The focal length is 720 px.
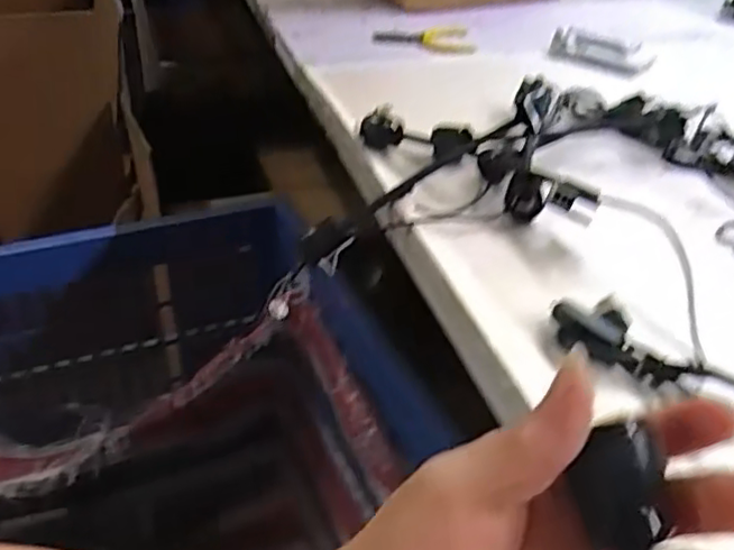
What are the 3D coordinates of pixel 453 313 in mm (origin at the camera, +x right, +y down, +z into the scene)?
(53, 24, 441)

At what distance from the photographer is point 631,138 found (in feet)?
2.078

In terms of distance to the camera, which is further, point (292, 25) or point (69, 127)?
point (69, 127)

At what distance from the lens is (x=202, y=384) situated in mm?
962

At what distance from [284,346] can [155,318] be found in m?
0.189

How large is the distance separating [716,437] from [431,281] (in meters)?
0.264

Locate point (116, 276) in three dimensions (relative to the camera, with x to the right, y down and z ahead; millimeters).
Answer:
(-339, 2, 975)

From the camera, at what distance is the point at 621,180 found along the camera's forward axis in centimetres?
58.4

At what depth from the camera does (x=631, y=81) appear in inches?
31.45

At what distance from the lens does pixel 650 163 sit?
2.021ft

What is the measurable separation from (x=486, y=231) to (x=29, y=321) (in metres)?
0.693

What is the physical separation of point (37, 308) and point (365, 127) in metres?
0.573

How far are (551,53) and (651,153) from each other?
0.882 ft

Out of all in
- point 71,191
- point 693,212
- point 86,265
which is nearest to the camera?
point 693,212

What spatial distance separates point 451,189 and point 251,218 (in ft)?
1.581

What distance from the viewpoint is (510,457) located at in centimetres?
19.9

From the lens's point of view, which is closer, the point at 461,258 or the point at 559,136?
the point at 461,258

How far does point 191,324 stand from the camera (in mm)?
1075

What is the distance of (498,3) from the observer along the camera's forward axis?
102.2cm

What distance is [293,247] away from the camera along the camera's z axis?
105.6cm

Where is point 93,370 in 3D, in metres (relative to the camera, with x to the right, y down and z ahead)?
(-0.393, 0.138, 1.037)

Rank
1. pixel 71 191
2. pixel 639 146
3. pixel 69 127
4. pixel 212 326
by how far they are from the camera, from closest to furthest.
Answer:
pixel 639 146 → pixel 212 326 → pixel 69 127 → pixel 71 191

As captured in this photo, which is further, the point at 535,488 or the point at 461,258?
the point at 461,258
